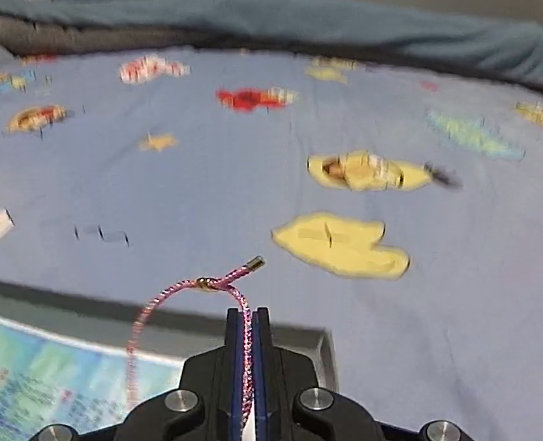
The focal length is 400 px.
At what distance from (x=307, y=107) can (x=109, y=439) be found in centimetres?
56.8

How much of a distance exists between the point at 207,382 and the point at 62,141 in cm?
47.4

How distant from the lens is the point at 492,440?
0.505ft

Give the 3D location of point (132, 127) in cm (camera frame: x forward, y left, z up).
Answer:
(50.1, 18.3, 12.4)

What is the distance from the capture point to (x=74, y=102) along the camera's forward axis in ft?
1.942

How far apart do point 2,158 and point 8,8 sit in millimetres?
905

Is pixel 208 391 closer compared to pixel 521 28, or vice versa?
pixel 208 391

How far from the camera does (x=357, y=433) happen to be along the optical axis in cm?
6.6

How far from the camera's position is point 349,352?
0.681 feet

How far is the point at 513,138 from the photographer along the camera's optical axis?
0.526 m

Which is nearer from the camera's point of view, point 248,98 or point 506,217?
point 506,217

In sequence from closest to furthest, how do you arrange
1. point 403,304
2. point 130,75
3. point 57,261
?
1. point 403,304
2. point 57,261
3. point 130,75

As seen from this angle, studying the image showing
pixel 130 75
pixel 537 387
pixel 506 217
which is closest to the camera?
pixel 537 387

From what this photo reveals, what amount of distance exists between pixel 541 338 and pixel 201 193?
0.977ft

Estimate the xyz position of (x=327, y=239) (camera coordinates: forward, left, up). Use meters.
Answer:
(0.298, -0.042, -0.014)

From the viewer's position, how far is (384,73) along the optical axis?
2.714 feet

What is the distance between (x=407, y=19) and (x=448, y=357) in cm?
95.1

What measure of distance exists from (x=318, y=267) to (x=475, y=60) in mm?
879

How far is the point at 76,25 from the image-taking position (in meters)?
0.925

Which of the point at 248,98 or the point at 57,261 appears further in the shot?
the point at 248,98

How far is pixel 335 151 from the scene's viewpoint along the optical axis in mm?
449

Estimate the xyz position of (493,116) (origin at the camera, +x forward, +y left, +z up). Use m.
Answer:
(0.617, -0.396, 0.183)

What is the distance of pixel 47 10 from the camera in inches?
36.61
